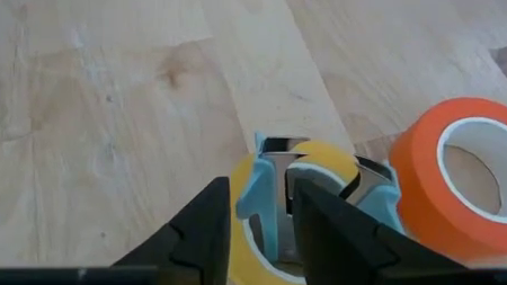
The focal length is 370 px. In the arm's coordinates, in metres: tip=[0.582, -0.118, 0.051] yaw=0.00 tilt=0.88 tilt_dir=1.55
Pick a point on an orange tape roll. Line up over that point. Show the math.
Orange tape roll: at (483, 177)
Spot straight below the gripper: (255, 202)
Error right in the image ≈ 0.105 m
Error up in the image ≈ 0.023 m
Image right, in the arm's axes = (cos(yaw), sin(yaw)) = (cos(0.00), sin(0.00)) = (1.000, 0.000)
Image up, in the arm's axes = (-sin(yaw), cos(yaw)) = (0.000, 1.000)
Move = error right × image right + error up × image up = 0.105 × (1.000, 0.000) + 0.023 × (0.000, 1.000) = (0.105, 0.023) m
New position = tip + move = (0.582, -0.118) + (0.105, 0.023) = (0.687, -0.095) m
Distance to move = √(0.105² + 0.023²) = 0.107 m
Already lined up (within 0.02 m)? 0.107 ≥ 0.02, so no
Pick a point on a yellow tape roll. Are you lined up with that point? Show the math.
Yellow tape roll: at (281, 261)
Spot straight below the gripper: (255, 202)
Error right in the image ≈ 0.009 m
Error up in the image ≈ -0.016 m
Image right, in the arm's axes = (cos(yaw), sin(yaw)) = (cos(0.00), sin(0.00)) = (1.000, 0.000)
Image up, in the arm's axes = (-sin(yaw), cos(yaw)) = (0.000, 1.000)
Move = error right × image right + error up × image up = 0.009 × (1.000, 0.000) + (-0.016) × (0.000, 1.000) = (0.009, -0.016) m
New position = tip + move = (0.582, -0.118) + (0.009, -0.016) = (0.591, -0.134) m
Distance to move = √(0.009² + (-0.016)²) = 0.018 m
Lined up (within 0.02 m)? 0.018 < 0.02, so yes
